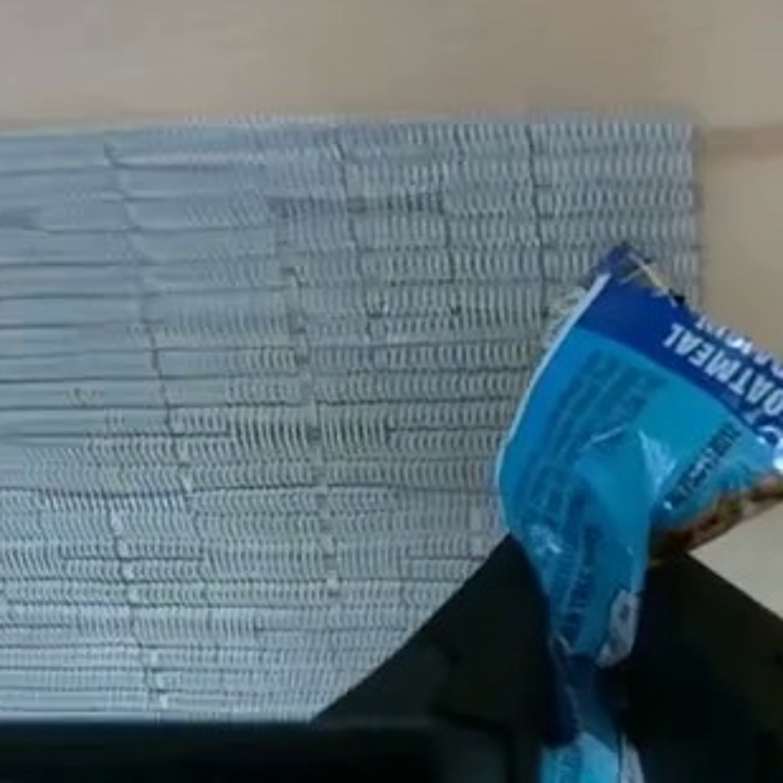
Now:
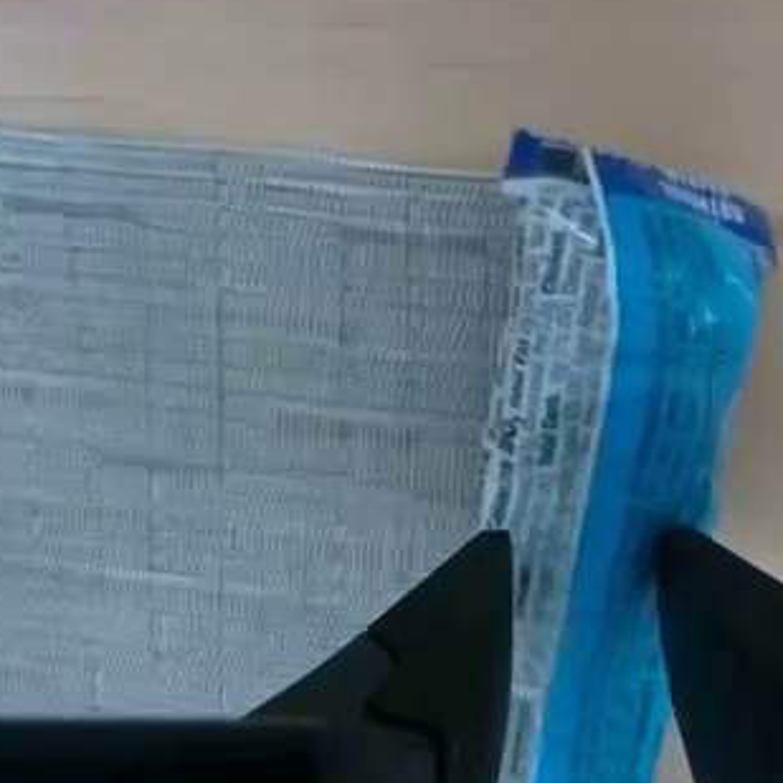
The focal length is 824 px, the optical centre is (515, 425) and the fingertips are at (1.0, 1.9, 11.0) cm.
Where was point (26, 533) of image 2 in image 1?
out of view
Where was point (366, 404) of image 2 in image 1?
[332, 399]
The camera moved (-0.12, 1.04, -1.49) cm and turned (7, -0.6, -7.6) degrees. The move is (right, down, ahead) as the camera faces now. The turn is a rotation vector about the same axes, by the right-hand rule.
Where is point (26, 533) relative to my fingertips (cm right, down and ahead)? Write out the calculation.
Match in image 1: out of view, so can't triangulate
Depth ≈ 14.1 cm
Right of the camera = (x - centre x) × depth / focal length = (26 - 515) × 14.1 / 824 = -8.4 cm
Down from the camera = (y - centre y) × depth / focal length = (533 - 425) × 14.1 / 824 = 1.8 cm
From the fingertips = (right, down, depth) - fingertips = (-8.4, 1.8, 14.1) - (1.0, 1.9, 11.0) = (-9.4, -0.1, 3.1) cm
Between the fingers? no
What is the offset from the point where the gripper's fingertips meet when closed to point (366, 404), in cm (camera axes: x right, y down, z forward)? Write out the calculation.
Match in image 1: (332, 399)
Lens distortion: small
With the camera's turn undone = (332, 399) rotated by (-7, 0.6, 7.6) degrees = (339, 476)
Parallax in y = 476 - 404 = 72 px
Pixels from centre = 476 - 425 = 51 px
Depth = (focal length × move down - pixels from centre × move ahead) / parallax = (824 × 1.04 - 51 × (-1.49)) / 72 = (856.96 - (-75.99)) / 72 = 932.95 / 72 = 13.0 cm
Right of the camera = (x - centre x) × depth / focal length = (366 - 515) × 13.0 / 824 = -2.4 cm
Down from the camera = (y - centre y) × depth / focal length = (404 - 425) × 13.0 / 824 = -0.3 cm
From the fingertips = (right, down, depth) - fingertips = (-2.4, -0.3, 13.0) - (1.0, 1.9, 11.0) = (-3.4, -2.2, 2.0) cm
Between the fingers? no
